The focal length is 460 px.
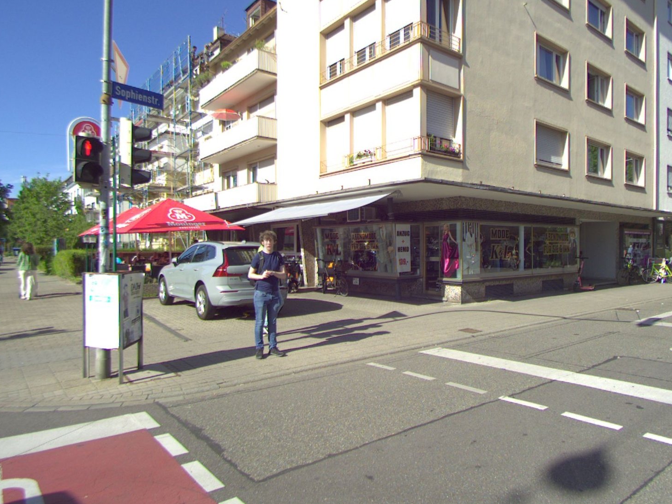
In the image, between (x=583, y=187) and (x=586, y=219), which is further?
(x=586, y=219)

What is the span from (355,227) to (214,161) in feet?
38.4

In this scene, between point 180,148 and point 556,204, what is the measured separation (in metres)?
22.5

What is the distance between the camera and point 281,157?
16.9 metres

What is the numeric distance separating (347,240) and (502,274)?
571 cm

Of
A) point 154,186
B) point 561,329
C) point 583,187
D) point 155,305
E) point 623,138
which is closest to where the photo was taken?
point 561,329

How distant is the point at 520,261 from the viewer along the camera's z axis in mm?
15264

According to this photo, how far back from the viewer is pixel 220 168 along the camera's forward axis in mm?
25527

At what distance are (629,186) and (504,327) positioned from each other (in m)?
14.4

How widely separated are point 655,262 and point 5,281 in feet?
94.7

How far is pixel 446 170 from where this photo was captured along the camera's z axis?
1186 cm

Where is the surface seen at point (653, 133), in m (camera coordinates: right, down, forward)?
(14.78, -5.34, 20.76)

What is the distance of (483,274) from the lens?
12595 millimetres

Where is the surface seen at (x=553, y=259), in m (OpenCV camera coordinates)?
(8.18, 0.27, 16.93)

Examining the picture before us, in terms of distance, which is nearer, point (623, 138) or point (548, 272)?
point (548, 272)

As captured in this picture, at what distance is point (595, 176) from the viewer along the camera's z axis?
17.1 m

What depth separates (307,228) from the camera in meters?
17.8

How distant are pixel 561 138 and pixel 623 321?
335 inches

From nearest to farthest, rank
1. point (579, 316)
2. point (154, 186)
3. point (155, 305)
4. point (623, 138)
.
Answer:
1. point (579, 316)
2. point (155, 305)
3. point (623, 138)
4. point (154, 186)

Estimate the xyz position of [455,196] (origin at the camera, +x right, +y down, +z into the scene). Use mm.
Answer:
(3304, -1465, 12469)

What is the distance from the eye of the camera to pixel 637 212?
19596mm

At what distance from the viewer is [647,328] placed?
8.57 metres

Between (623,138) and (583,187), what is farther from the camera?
(623,138)
